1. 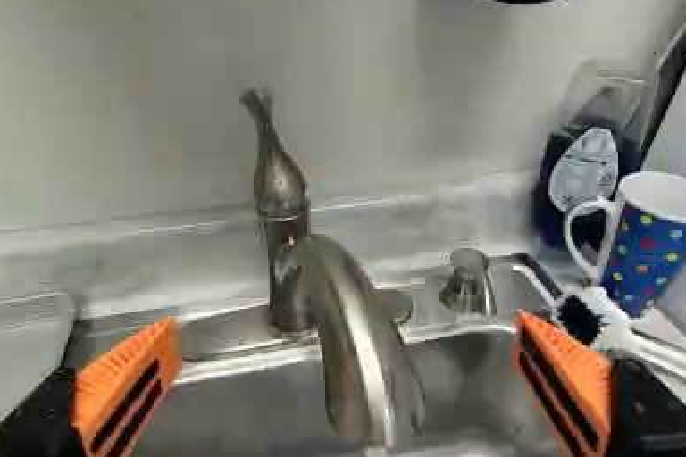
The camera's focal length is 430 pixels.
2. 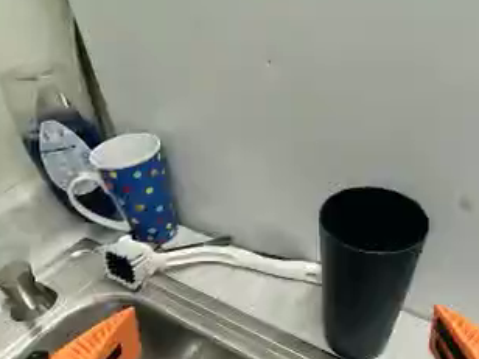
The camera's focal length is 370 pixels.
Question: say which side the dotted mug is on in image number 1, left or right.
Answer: right

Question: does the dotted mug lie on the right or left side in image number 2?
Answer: left

